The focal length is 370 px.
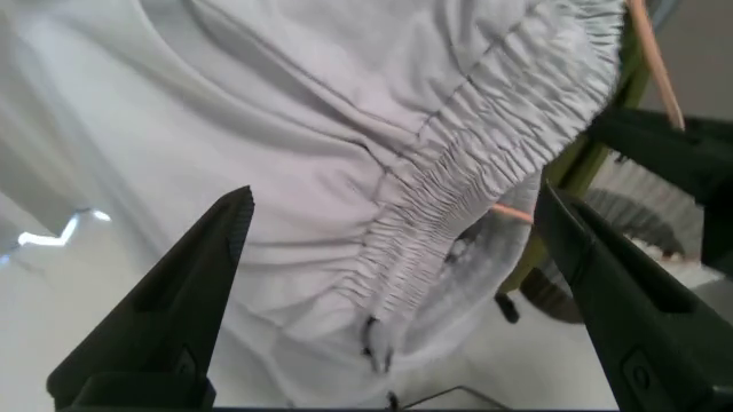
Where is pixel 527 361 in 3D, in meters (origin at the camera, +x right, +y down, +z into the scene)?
(0.505, 0.471, 1.135)

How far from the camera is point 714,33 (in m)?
1.263

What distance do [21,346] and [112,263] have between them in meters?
0.332

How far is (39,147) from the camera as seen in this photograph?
44.78 inches

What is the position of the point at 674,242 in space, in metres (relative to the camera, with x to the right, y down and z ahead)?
(0.886, 0.095, 1.045)

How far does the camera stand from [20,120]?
3.443 ft

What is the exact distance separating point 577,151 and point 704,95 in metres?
1.156

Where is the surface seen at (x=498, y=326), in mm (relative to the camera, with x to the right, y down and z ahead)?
(438, 384, 1198)

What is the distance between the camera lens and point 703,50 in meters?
1.294

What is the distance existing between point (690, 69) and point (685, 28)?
0.148m

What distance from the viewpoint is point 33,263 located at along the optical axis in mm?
1300

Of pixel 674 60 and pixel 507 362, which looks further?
pixel 674 60

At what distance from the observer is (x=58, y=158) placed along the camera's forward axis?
3.849 ft

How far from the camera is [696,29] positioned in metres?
1.298

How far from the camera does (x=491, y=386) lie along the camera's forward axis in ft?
3.571

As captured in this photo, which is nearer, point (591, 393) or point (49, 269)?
point (591, 393)

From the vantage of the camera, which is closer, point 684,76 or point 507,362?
point 507,362

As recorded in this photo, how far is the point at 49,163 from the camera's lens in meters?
1.193

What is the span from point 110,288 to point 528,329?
1409 millimetres

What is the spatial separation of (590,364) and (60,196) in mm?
1882

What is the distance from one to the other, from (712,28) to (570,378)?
1.286 metres
